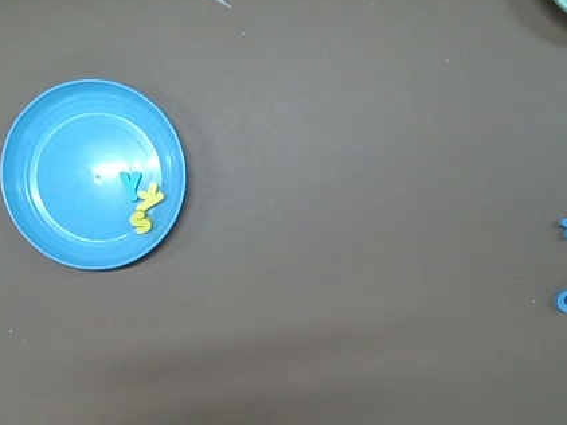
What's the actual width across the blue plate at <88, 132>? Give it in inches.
7.7 inches
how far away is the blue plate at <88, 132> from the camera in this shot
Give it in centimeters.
56.1 centimeters
